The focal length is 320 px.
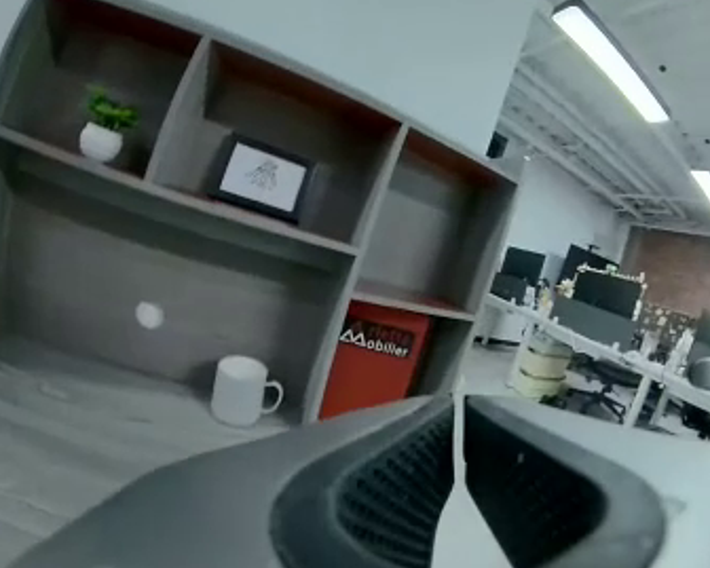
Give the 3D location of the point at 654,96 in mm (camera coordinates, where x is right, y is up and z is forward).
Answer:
(1800, 1180, 1195)

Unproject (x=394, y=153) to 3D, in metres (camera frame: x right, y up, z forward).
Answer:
(0.053, 0.201, 0.466)

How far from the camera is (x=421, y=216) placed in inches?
25.03

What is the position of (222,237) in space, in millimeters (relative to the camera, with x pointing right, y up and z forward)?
(-232, 76, 568)

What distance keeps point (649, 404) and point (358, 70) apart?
3.041 meters

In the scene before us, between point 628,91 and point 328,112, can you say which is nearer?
point 328,112

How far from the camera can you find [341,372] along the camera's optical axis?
0.610m

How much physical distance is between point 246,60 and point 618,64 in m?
2.018

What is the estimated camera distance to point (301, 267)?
0.612 metres

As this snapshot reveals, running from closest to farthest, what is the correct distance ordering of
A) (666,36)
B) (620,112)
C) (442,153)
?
(442,153), (666,36), (620,112)

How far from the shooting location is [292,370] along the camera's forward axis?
664 millimetres

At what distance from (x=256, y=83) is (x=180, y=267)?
33.7cm

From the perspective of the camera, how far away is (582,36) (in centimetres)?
111.8

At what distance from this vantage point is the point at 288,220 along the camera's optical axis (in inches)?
21.95

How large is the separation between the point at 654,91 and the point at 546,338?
2.249 meters

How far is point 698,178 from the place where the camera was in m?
1.762

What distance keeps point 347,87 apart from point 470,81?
0.352 meters

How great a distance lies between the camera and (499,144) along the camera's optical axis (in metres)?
3.381

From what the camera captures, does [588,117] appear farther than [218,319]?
Yes

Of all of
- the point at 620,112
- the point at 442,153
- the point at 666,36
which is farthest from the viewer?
the point at 620,112

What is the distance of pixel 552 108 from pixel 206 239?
3.195 metres

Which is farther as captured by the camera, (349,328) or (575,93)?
(575,93)

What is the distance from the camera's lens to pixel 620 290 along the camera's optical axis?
1.877 m
